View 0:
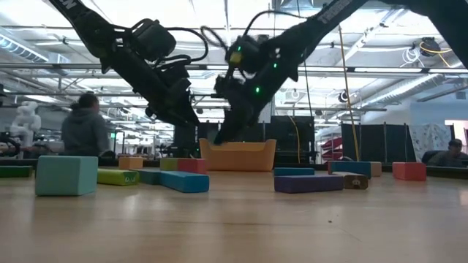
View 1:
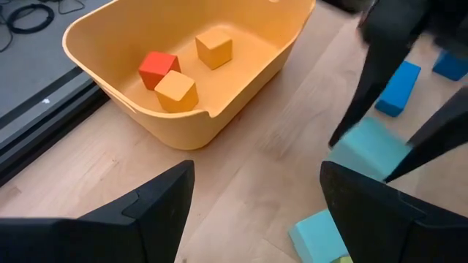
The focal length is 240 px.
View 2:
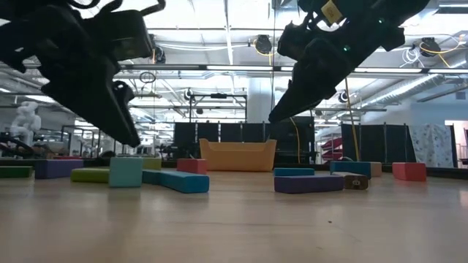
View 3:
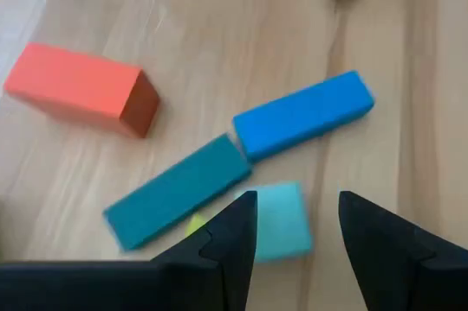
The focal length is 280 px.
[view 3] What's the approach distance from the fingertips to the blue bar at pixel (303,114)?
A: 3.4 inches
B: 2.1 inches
B
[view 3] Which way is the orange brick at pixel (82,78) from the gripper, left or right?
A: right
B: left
B
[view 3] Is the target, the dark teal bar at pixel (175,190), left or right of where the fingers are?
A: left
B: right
A
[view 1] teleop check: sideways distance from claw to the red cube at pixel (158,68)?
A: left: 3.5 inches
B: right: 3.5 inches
A
